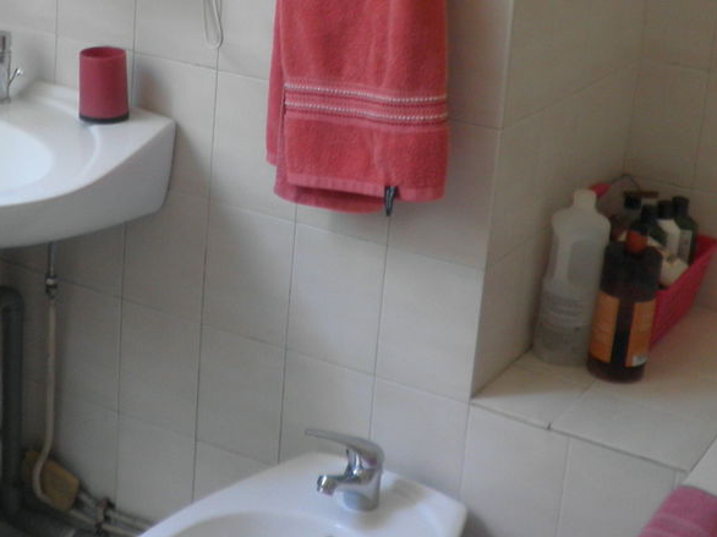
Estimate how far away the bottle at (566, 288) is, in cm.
224.6
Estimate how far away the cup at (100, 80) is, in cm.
220.9
